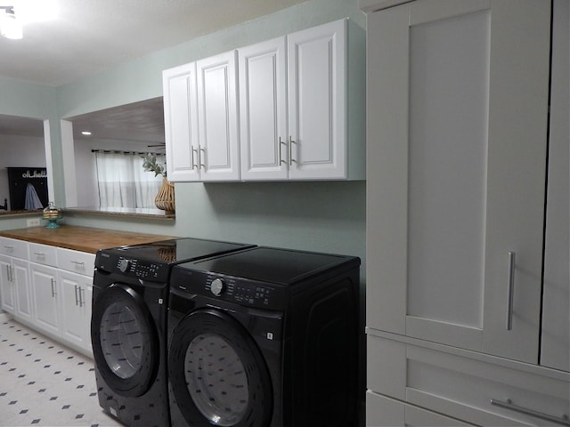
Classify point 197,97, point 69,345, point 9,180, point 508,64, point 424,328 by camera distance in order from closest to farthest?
point 508,64 < point 424,328 < point 197,97 < point 69,345 < point 9,180

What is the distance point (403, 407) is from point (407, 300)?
1.18 ft

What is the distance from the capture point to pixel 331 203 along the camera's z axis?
83.0 inches

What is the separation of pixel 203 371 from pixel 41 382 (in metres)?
1.61

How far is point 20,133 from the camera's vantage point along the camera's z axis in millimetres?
6938

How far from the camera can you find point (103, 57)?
9.81ft

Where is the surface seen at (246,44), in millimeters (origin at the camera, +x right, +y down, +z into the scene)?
(-241, -1048, 2385)

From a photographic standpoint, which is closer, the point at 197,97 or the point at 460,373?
the point at 460,373

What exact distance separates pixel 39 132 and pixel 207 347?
264 inches

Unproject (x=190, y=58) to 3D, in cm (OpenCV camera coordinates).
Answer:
(-66, -109, 269)

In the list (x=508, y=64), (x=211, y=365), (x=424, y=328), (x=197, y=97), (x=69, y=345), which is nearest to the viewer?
(x=508, y=64)

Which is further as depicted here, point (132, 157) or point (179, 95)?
point (132, 157)

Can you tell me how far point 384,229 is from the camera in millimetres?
1233

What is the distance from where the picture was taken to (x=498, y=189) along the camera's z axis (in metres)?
1.04

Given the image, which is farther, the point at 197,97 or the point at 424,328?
the point at 197,97

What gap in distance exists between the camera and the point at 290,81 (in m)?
1.82

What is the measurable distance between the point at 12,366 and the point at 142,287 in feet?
5.70

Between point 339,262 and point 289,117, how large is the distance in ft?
2.39

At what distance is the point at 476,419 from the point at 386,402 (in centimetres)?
27

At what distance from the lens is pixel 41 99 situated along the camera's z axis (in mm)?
3783

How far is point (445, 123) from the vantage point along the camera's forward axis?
3.65ft

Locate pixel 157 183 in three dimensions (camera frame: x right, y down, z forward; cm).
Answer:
(-278, -65, 835)

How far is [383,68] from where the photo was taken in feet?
3.91
